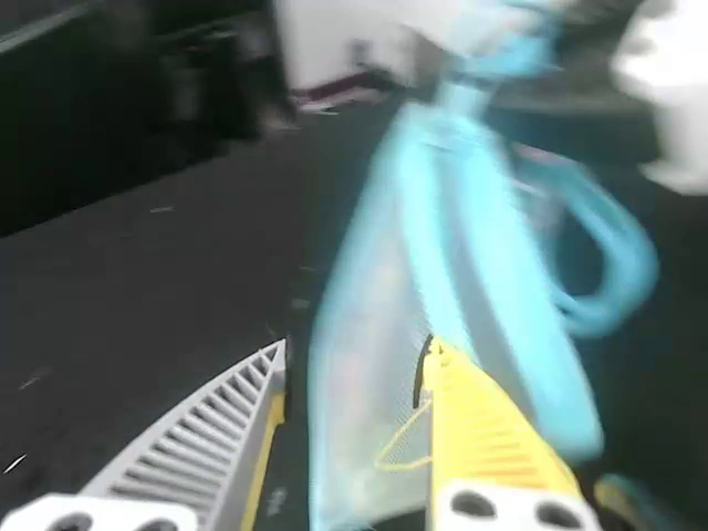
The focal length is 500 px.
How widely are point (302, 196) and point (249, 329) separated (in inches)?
6.48

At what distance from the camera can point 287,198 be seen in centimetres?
51.5

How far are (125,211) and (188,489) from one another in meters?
0.530

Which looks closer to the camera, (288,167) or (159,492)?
(159,492)

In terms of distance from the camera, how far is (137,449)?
0.078 meters

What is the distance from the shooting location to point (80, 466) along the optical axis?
13.83 inches

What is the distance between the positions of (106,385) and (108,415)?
0.028 m

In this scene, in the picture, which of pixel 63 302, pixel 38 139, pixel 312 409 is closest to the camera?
pixel 312 409

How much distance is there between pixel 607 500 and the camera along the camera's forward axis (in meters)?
0.281

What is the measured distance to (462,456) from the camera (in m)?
0.091

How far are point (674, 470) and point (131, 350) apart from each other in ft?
1.269

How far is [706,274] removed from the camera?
1.219 ft

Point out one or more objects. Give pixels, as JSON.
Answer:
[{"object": "pouch", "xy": [443, 277]}]

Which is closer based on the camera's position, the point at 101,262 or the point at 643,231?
the point at 643,231

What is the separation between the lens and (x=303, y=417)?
345mm

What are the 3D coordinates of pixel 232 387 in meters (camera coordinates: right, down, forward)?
(-0.022, 0.026, 0.102)

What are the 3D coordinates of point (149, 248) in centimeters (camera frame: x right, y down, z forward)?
(-19.0, -1.1, 50.0)

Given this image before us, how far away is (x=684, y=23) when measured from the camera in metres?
0.151
